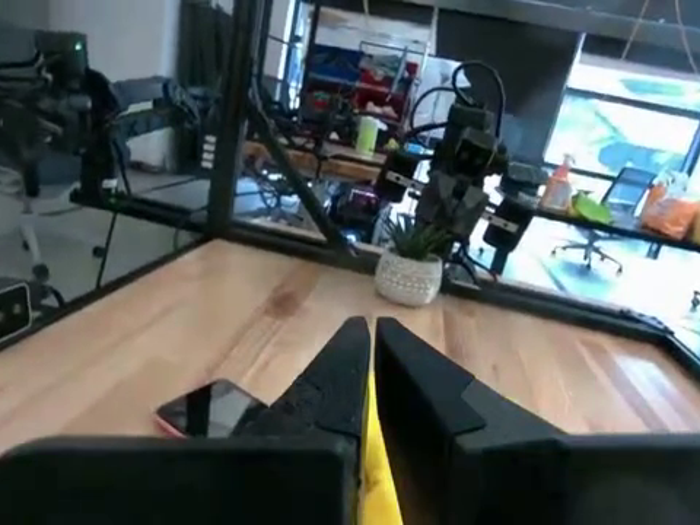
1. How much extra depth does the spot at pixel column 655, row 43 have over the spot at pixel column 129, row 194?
9.9 ft
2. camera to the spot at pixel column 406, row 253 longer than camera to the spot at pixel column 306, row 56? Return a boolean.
false
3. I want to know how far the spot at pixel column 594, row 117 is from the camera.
13.3 ft
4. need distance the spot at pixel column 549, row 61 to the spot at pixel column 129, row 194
13.2 ft
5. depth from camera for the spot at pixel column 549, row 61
13.0 ft
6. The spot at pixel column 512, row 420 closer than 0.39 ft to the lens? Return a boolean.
true
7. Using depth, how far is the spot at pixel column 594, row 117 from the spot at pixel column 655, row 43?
2.3 ft
